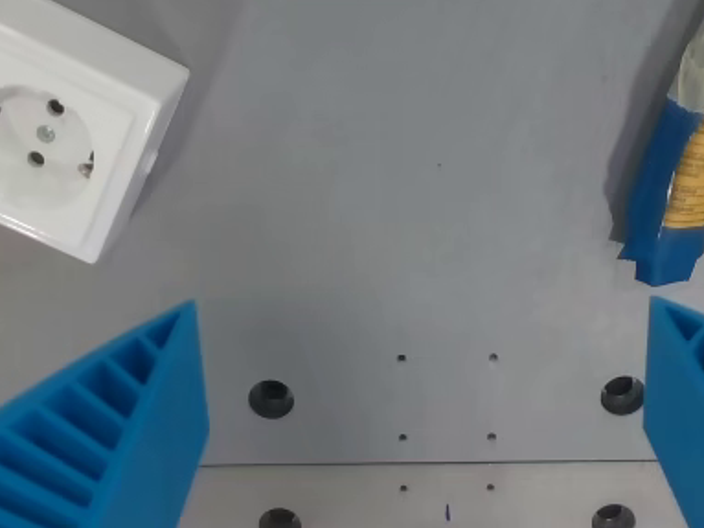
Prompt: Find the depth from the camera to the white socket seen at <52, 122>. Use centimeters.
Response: I'd say 37.0cm.

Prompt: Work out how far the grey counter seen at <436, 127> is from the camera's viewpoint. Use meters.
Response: Around 0.399m.

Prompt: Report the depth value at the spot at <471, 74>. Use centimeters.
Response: 39.1cm from the camera.

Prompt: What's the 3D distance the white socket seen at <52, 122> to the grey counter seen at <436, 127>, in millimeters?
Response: About 130mm.

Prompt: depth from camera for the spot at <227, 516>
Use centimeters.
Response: Roughly 46.8cm.

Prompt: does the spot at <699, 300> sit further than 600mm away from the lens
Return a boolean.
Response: False

